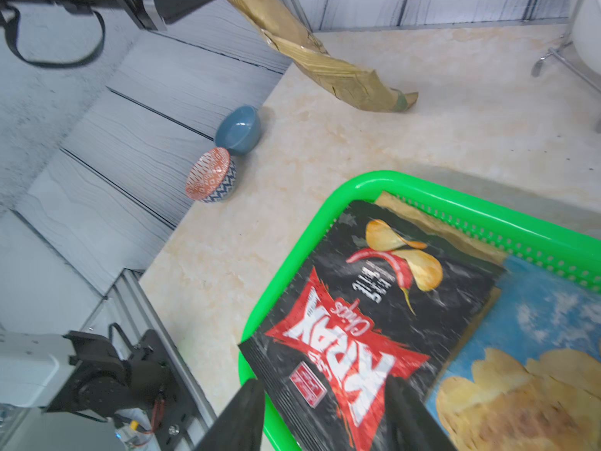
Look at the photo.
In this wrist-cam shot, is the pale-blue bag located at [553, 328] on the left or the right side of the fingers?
Right.
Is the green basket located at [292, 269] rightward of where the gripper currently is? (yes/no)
No.
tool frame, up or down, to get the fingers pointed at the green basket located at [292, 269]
Down.
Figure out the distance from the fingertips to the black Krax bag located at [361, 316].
13.6 cm.
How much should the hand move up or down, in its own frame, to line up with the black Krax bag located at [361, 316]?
7.3 cm down.
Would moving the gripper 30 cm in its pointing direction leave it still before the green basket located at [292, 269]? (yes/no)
No.
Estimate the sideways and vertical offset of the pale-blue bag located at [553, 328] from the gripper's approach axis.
15.1 cm right; 4.1 cm down.
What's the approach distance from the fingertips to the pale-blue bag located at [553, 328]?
6.7 cm.
